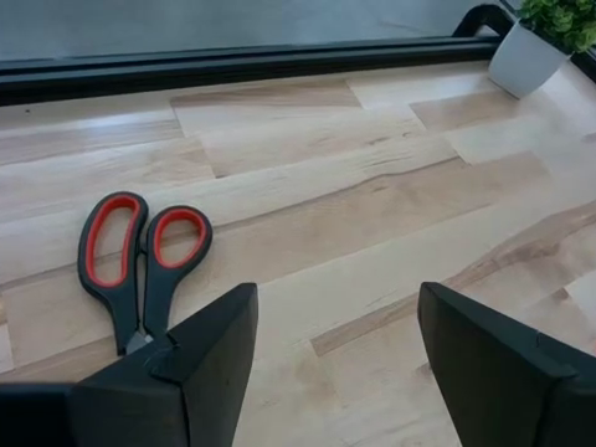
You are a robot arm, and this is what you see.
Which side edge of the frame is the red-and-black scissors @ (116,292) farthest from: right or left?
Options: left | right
right
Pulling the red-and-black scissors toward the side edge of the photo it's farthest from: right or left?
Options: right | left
right
